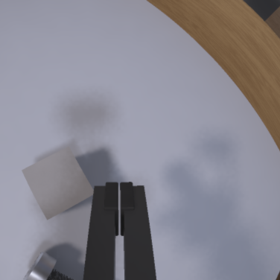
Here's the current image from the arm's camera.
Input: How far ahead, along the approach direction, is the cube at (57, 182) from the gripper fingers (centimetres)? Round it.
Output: 4 centimetres.
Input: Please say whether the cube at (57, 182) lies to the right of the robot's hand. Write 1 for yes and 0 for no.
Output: 0
